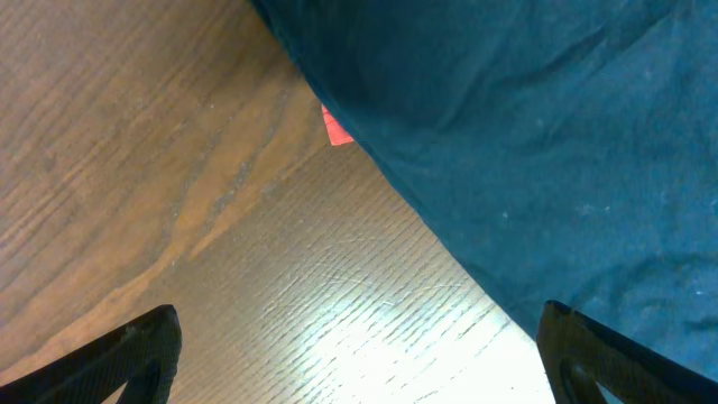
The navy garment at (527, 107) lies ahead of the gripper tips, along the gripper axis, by 13.4 centimeters.
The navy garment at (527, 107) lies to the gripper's right.
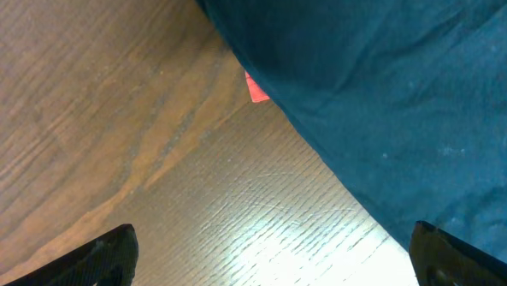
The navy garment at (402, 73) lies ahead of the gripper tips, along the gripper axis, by 13.4 centimeters.
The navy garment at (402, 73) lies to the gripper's right.
